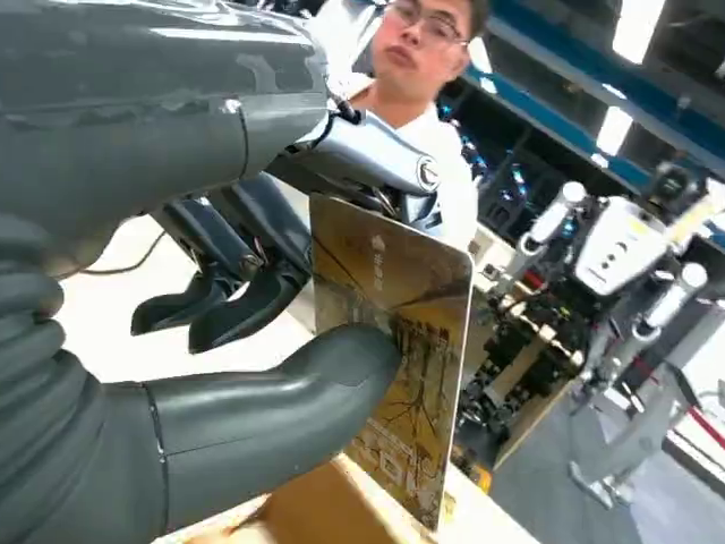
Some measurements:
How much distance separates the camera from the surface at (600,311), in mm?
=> 1954
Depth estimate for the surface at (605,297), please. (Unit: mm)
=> 1885
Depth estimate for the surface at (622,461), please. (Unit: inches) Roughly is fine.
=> 124
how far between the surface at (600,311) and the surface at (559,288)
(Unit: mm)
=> 193
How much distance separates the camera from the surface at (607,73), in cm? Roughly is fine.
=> 358
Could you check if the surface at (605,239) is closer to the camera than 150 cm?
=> no
